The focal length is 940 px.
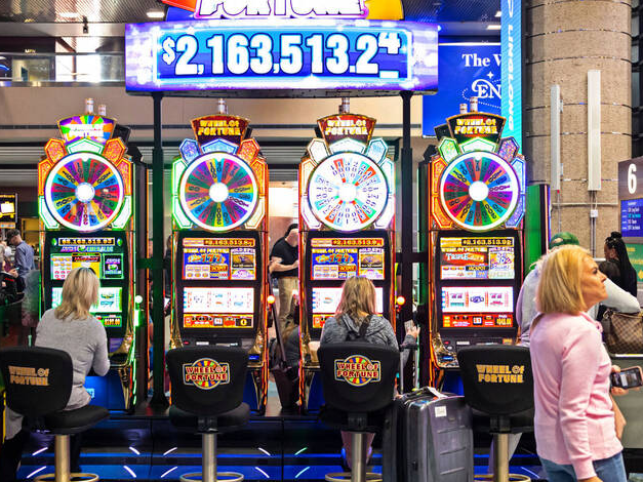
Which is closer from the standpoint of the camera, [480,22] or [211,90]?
[211,90]

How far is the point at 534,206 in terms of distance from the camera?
24.0 feet

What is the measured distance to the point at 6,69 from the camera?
16.9 m

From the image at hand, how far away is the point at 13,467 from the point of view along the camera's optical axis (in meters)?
5.12

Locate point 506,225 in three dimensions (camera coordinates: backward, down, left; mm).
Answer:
(-6245, -100, -1201)

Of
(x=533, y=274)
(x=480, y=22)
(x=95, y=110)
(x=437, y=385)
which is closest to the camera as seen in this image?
(x=533, y=274)

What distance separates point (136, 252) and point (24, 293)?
2.63ft

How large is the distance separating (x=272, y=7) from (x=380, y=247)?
1.69 metres

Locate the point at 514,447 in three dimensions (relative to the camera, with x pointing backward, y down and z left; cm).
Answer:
(-535, 117, -109)

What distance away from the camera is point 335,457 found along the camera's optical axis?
5.64 m

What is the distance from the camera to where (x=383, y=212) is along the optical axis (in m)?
6.16

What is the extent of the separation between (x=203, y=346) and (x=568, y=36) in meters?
4.85

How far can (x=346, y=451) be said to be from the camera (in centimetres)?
544

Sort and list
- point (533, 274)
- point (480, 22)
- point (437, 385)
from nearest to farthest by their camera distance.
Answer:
1. point (533, 274)
2. point (437, 385)
3. point (480, 22)

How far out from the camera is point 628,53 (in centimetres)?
846

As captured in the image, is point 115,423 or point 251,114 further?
point 251,114

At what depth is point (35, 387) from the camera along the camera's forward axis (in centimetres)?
464

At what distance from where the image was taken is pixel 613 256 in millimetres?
7348

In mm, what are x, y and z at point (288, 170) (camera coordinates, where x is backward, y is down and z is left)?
(-18095, -1331, 633)

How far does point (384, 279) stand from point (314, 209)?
639mm

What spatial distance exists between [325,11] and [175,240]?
1.75 metres

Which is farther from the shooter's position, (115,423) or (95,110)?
(95,110)

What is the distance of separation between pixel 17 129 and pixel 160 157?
1168 cm
